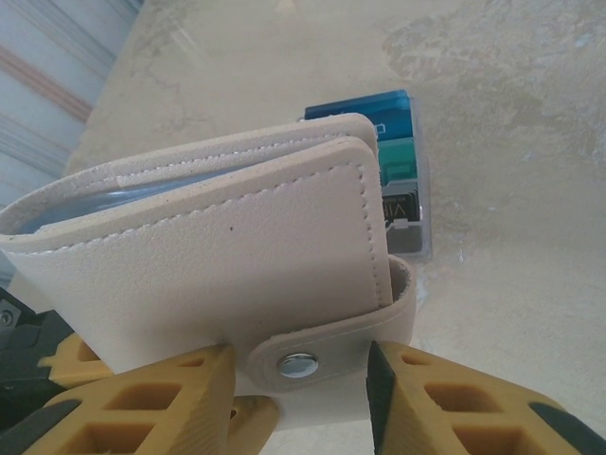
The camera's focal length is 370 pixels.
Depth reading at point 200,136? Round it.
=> Approx. 0.47 m
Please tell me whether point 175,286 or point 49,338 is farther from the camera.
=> Point 49,338
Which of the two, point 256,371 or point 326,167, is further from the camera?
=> Point 256,371
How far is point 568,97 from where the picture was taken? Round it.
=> Approx. 0.31 m
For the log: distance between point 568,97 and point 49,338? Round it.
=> Approx. 0.39 m
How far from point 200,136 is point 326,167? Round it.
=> Approx. 0.44 m
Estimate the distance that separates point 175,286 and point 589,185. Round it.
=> Approx. 0.32 m
